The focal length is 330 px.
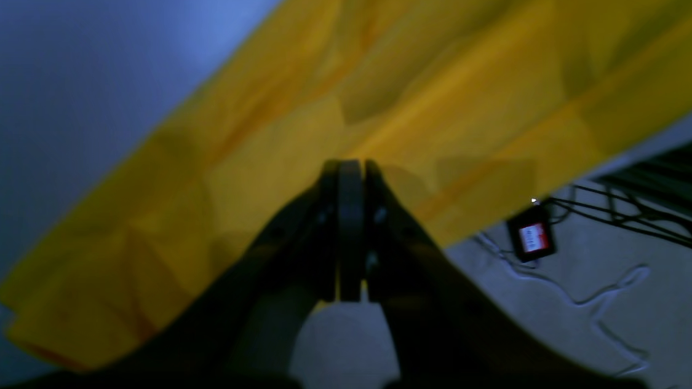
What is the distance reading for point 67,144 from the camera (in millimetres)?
174

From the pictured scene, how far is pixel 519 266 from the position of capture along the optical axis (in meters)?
0.88

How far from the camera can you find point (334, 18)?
6.03 inches

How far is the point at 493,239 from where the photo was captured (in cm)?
86.0

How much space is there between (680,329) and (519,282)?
490 mm

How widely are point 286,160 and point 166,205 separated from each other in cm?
7.6

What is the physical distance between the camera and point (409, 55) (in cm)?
15.4

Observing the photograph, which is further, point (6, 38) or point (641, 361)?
point (641, 361)

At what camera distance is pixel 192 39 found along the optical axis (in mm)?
155

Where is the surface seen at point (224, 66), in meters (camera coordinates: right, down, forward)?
(-0.057, -0.060, 0.157)

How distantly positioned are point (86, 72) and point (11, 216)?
10.0 cm

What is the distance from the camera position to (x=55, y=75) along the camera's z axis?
0.16 meters

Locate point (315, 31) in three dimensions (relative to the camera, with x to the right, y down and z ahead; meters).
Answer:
(-0.014, -0.075, 0.155)

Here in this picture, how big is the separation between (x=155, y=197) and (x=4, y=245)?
102 millimetres

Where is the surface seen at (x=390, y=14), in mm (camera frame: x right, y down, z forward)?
(21, -83, 155)

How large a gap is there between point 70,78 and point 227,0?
9.0cm

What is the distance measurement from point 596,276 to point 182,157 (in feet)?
3.45

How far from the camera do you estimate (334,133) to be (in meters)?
0.16

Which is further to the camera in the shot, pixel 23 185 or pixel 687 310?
pixel 687 310

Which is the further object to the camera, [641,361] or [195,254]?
[641,361]

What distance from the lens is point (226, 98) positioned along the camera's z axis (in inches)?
6.40
